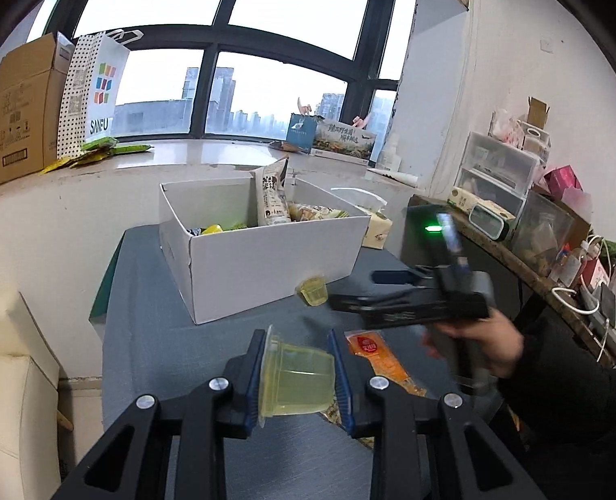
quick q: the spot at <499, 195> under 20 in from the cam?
No.

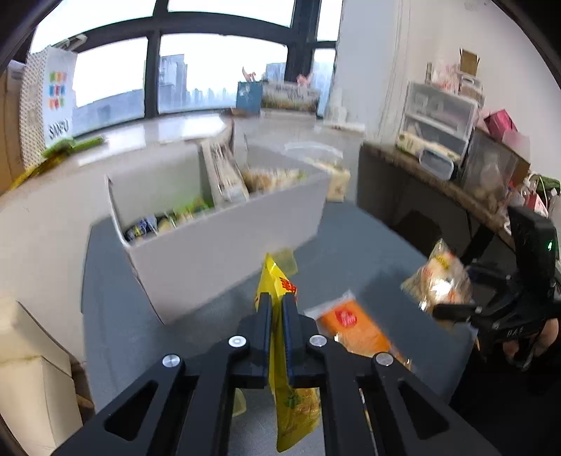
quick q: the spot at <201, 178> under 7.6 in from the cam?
No.

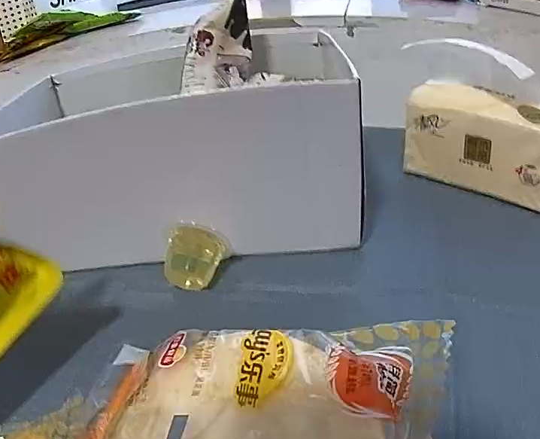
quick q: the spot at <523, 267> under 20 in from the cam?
Yes.

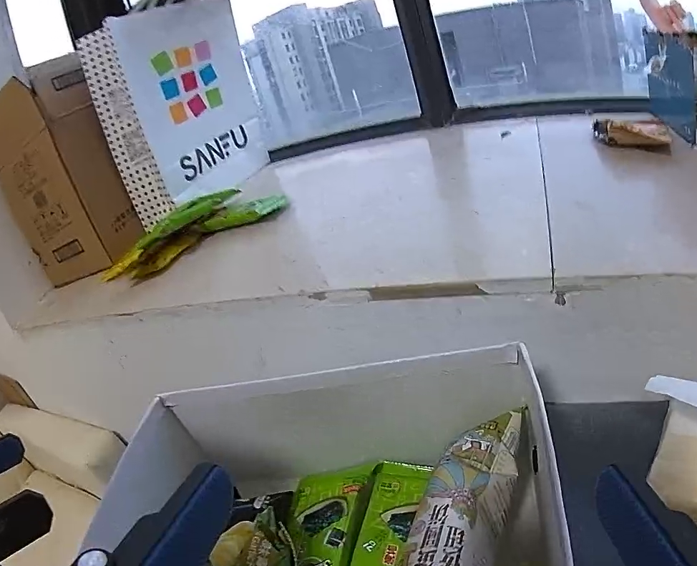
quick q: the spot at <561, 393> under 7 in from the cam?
No.

